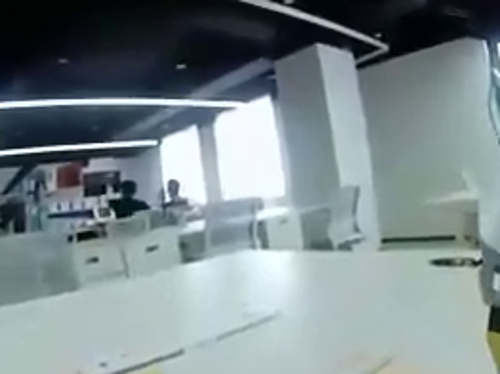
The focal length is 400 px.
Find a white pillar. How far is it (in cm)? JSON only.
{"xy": [323, 128], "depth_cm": 405.8}
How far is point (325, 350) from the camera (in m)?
0.441
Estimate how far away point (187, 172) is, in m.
5.502
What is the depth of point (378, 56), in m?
4.806
